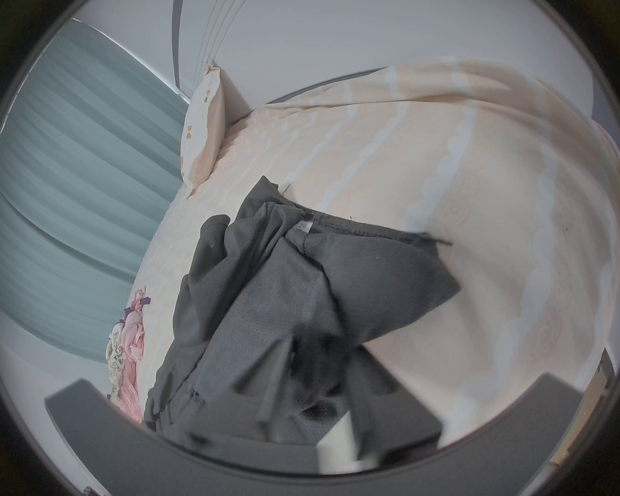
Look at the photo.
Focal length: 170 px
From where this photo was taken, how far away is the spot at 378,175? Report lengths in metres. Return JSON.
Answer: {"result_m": 0.125}
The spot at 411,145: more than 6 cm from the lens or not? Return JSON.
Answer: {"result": true}
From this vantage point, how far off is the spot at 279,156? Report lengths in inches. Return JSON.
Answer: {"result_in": 9.5}
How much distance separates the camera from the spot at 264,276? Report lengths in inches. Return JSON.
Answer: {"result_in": 6.2}
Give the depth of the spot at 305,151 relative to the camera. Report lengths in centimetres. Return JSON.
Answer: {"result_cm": 20.6}
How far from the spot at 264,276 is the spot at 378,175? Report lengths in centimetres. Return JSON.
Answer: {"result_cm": 13.6}
